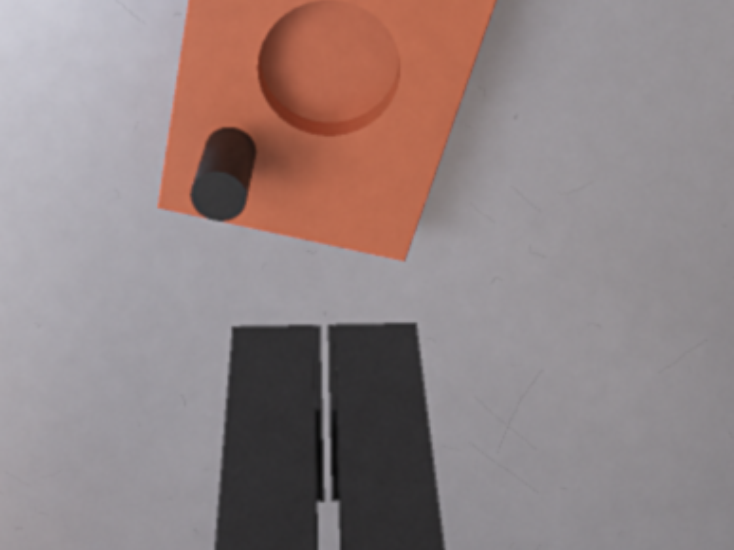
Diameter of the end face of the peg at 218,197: 13 mm
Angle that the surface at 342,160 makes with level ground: 0 degrees
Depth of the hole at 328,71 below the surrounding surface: 8 mm
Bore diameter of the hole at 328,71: 34 mm
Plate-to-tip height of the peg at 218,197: 24 mm
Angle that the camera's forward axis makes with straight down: 35 degrees
